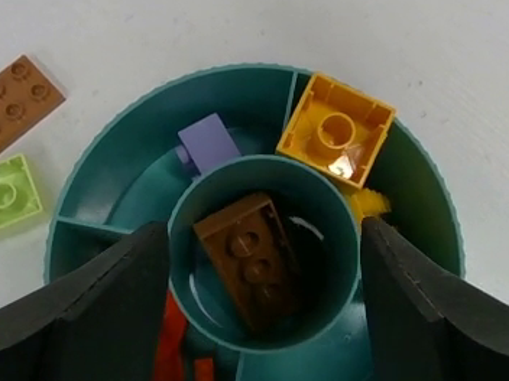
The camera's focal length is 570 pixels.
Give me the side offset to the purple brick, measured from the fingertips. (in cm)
2.8 cm to the left
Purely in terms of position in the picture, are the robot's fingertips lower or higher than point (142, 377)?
higher
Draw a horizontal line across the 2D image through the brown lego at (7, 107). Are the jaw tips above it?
no
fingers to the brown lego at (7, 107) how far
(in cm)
20.5 cm
